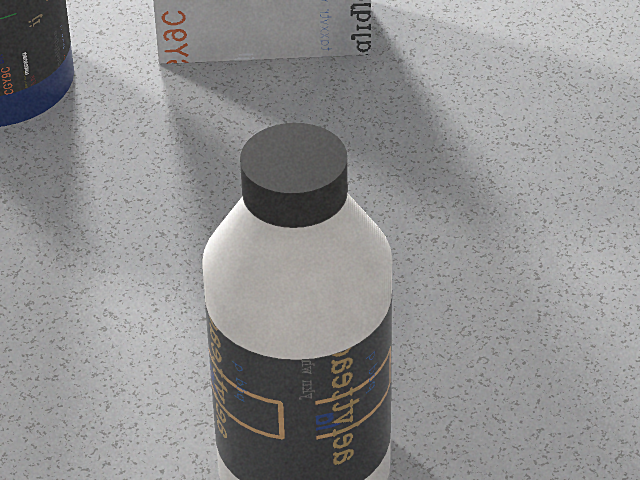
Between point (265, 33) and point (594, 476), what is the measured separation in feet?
0.795

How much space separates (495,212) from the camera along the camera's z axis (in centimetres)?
74.8

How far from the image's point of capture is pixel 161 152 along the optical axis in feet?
2.545

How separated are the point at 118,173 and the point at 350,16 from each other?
0.370 feet

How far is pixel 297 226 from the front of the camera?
57.1 cm

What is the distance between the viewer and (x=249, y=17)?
2.625ft

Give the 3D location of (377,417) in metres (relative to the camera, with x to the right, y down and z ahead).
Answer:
(0.017, 0.054, 0.625)

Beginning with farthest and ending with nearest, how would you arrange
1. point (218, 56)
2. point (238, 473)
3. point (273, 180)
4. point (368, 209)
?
point (218, 56) → point (368, 209) → point (238, 473) → point (273, 180)

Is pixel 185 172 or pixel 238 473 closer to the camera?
pixel 238 473

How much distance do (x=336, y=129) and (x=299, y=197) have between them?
0.222 m

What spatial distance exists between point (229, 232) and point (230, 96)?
0.218 meters

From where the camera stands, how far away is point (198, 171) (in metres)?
0.767

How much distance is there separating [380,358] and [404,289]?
0.113m

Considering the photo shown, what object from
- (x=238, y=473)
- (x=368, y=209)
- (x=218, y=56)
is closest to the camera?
(x=238, y=473)

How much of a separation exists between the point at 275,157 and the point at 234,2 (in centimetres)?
23.2

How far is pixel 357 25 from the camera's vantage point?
2.642 ft

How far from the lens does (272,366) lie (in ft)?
1.945

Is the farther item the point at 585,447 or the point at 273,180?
the point at 585,447

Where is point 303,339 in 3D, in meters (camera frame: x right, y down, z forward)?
(-0.005, 0.028, 0.584)

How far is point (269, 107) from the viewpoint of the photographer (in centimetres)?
79.4

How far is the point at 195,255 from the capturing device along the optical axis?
2.409 feet

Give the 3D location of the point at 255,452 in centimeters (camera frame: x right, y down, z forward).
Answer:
(-2.0, 6.4, 62.3)
